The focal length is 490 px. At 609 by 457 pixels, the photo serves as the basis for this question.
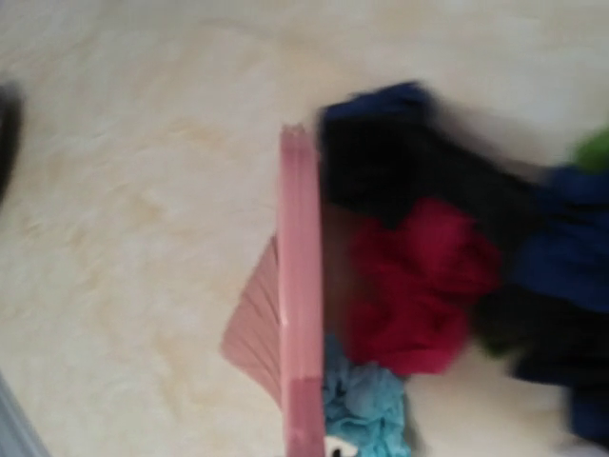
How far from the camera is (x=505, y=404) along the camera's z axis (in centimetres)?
15.6

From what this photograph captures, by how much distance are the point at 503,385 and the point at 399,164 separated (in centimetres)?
8.7

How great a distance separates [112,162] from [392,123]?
0.644ft

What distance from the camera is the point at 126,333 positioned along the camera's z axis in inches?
10.33

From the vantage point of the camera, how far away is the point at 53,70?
1.212ft

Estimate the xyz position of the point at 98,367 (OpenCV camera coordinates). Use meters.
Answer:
(-0.120, 0.083, 0.271)

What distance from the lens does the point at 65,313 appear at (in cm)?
29.8

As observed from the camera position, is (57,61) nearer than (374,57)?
No

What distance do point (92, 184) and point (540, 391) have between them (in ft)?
0.92

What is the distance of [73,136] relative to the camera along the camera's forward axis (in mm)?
329

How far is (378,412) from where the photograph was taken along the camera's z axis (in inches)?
6.54

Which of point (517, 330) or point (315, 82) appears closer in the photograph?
point (517, 330)

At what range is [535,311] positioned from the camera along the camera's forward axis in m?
0.14

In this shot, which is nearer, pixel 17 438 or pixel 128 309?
pixel 128 309

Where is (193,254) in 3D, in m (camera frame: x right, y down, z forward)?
(-0.054, 0.013, 0.244)

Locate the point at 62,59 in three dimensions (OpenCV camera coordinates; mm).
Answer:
(-196, -140, 365)

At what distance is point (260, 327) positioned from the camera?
213 mm

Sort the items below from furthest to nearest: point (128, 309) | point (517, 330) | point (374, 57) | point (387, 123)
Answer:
point (128, 309) > point (374, 57) > point (387, 123) > point (517, 330)

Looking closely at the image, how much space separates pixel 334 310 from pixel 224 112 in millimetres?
122

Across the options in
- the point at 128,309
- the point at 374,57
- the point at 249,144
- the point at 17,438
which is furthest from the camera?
the point at 17,438

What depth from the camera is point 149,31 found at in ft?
0.99

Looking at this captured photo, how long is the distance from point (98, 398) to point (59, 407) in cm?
4.5

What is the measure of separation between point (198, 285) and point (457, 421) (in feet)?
0.45
